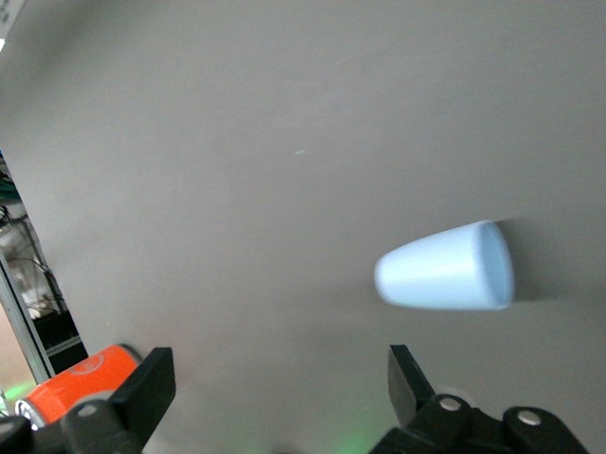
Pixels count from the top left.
Q: Width across the cup at pixel column 446, row 268, please. Measure in millimetres.
A: Maybe 70mm.
Q: Now determine: the orange-red can at pixel column 75, row 384 or the cup at pixel column 446, row 268, which is farther from the camera?
A: Probably the orange-red can.
Q: Could you work out the distance between the cup at pixel column 446, row 268 and the orange-red can at pixel column 75, row 384, in millimetres?
A: I get 784mm.
Q: How long do you think the cup at pixel column 446, row 268 is, in millimetres?
A: 123mm, roughly.
